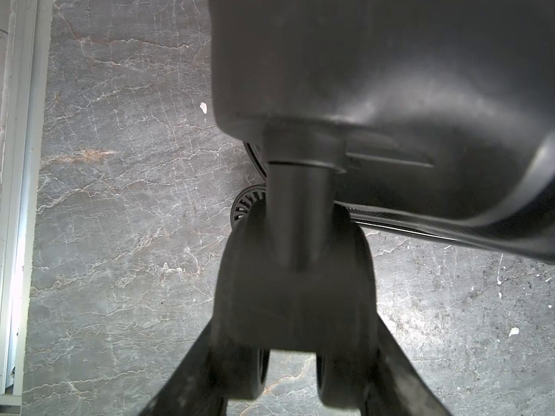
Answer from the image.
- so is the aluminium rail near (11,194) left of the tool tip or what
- yes
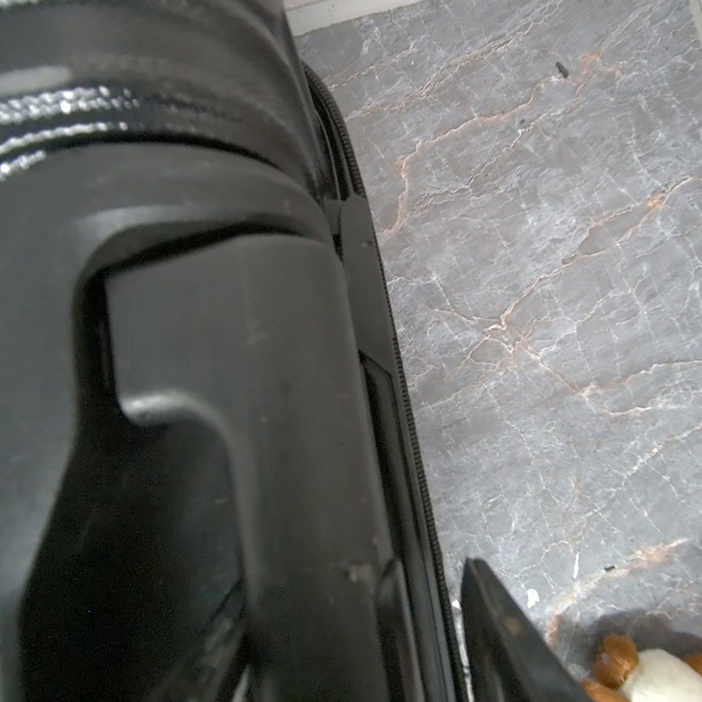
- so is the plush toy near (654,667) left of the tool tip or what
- no
